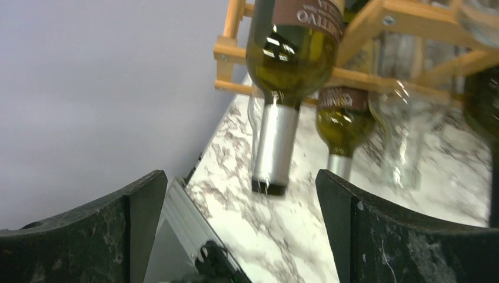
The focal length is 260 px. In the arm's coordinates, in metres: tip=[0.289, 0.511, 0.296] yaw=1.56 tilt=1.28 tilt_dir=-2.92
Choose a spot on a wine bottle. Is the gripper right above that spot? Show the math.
Wine bottle: at (481, 109)
Spot straight below the gripper: (285, 186)
Gap right in the picture: about 0.130 m
Gap up in the picture: about 0.069 m
Picture right, in the arm's axes = (cos(yaw), sin(yaw)) = (cos(1.56), sin(1.56)) = (0.011, 1.000)
Picture up, in the arm's axes = (-sin(yaw), cos(yaw)) = (-1.000, 0.011)
Move = gap right * picture right + gap up * picture up = 0.130 * (0.011, 1.000) + 0.069 * (-1.000, 0.011) = (-0.068, 0.131) m
Goal = tip + move = (0.289, 0.511) + (-0.068, 0.131) = (0.221, 0.642) m
Length of the move = sqrt((-0.068)^2 + 0.131^2) = 0.148 m
Lined up (within 0.02 m)? 0.148 >= 0.02, so no
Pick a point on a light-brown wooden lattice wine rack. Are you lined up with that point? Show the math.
Light-brown wooden lattice wine rack: at (408, 17)
Spot straight below the gripper: (285, 186)
Gap right in the picture: about 0.096 m
Gap up in the picture: about 0.092 m
Picture right, in the arm's axes = (cos(yaw), sin(yaw)) = (cos(1.56), sin(1.56)) = (0.011, 1.000)
Picture up, in the arm's axes = (-sin(yaw), cos(yaw)) = (-1.000, 0.011)
Move = gap right * picture right + gap up * picture up = 0.096 * (0.011, 1.000) + 0.092 * (-1.000, 0.011) = (-0.091, 0.097) m
Goal = tip + move = (0.289, 0.511) + (-0.091, 0.097) = (0.198, 0.608) m
Length of the move = sqrt((-0.091)^2 + 0.097^2) = 0.133 m
Lined up (within 0.02 m)? 0.133 >= 0.02, so no
